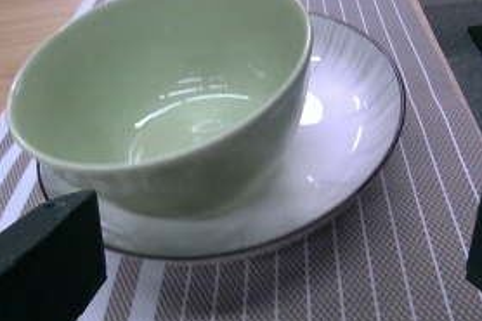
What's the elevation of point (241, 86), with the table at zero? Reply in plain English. Relative to the table, the height of point (241, 86) is 2.5 cm.
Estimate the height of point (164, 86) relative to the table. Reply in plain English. Relative to the table, the height of point (164, 86) is 2.9 cm.
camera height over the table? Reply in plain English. The lens's height over the table is 14.6 cm.
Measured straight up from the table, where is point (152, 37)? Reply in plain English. Measured up from the table, point (152, 37) is at 5.4 cm.
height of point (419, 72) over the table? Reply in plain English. Point (419, 72) is 0.0 cm above the table.
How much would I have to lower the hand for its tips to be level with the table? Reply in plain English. To bring its tips level with the table, the hand must descend 5.6 cm.
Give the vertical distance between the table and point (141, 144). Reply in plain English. Point (141, 144) is 1.6 cm above the table.
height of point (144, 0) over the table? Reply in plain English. Relative to the table, the height of point (144, 0) is 7.1 cm.
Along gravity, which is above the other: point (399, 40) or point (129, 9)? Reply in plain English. Of point (399, 40) and point (129, 9), point (129, 9) is higher.
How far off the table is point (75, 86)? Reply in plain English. Point (75, 86) is 5.3 cm above the table.
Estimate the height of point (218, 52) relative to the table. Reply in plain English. Relative to the table, the height of point (218, 52) is 4.1 cm.
